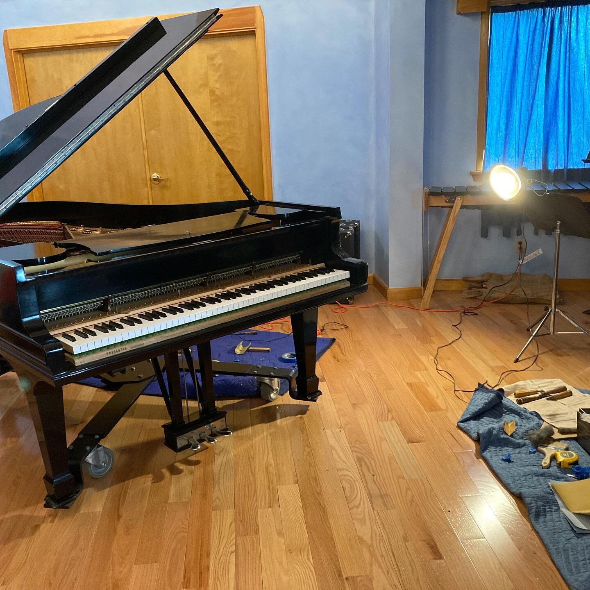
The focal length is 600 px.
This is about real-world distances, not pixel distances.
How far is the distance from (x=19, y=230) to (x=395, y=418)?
7.35 ft

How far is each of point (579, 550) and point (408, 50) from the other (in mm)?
3518

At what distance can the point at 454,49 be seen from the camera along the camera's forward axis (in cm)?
457

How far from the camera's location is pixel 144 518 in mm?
2191

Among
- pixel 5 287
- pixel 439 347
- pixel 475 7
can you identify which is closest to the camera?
pixel 5 287

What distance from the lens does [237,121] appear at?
497 cm

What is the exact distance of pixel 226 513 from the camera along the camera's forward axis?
2197 millimetres

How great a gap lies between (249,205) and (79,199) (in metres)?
2.60

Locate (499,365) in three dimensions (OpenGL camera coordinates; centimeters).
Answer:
(115, -40, -339)

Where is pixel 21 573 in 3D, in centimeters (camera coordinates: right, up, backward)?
(-88, -90, -194)

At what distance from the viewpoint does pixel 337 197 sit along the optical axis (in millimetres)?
5055

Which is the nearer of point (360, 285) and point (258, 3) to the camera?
point (360, 285)

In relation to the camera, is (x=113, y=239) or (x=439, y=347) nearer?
(x=113, y=239)

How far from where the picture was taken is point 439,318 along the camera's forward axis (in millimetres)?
4273

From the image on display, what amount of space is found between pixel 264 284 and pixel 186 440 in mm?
726

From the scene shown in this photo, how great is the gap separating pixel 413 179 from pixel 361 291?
2114mm

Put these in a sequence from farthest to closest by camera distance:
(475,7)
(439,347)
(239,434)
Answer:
(475,7) > (439,347) > (239,434)

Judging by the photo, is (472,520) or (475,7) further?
(475,7)

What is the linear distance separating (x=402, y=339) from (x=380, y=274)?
122 cm

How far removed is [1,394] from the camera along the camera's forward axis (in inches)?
132

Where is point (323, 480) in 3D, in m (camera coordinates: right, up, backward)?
(0.11, -0.73, -2.37)

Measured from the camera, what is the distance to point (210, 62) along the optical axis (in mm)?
4855

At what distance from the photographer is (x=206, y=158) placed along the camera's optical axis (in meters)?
5.04
